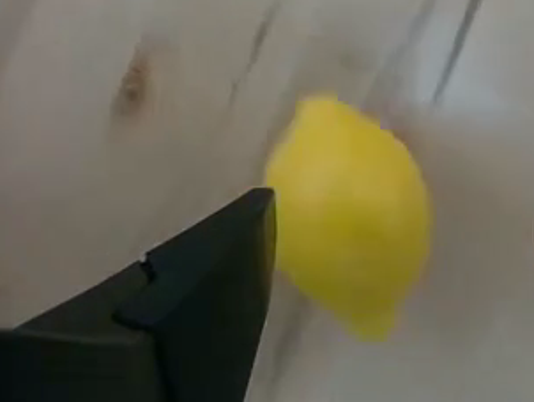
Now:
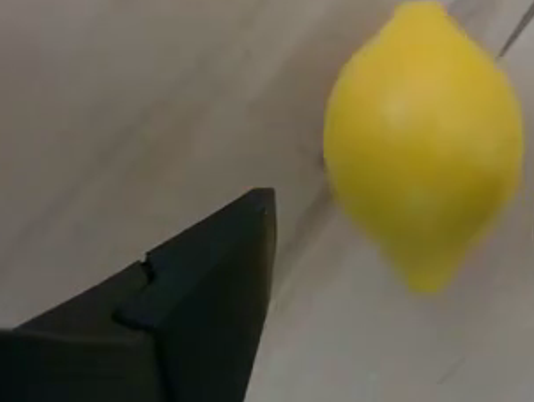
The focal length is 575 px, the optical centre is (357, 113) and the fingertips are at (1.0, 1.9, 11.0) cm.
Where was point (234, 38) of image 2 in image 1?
[205, 154]
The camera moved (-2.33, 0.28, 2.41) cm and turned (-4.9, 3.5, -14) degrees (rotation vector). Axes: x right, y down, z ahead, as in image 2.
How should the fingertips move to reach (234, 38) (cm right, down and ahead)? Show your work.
Same point in image 1: (205, 154)
Lens distortion: small
Without the rotation = (205, 154) rotated by (4.9, -3.5, 14) degrees = (168, 63)
Parallax in x = 168 - 234 = -66 px
Pixels from centre = 168 - 357 = -189 px
Depth = (focal length * move right - pixels from centre * move ahead) / parallax = (575 * (-2.33) - (-189) * 2.41) / (-66) = (-1339.75 - (-455.49)) / (-66) = -884.26 / (-66) = 13.4 cm
Right of the camera = (x - centre x) * depth / focal length = (234 - 357) * 13.4 / 575 = -2.9 cm
Down from the camera = (y - centre y) * depth / focal length = (38 - 113) * 13.4 / 575 = -1.7 cm
From the fingertips = (right, down, depth) - fingertips = (-2.9, -1.7, 13.4) - (1.0, 1.9, 11.0) = (-3.9, -3.6, 2.4) cm
Would the fingertips close on that exact spot? no
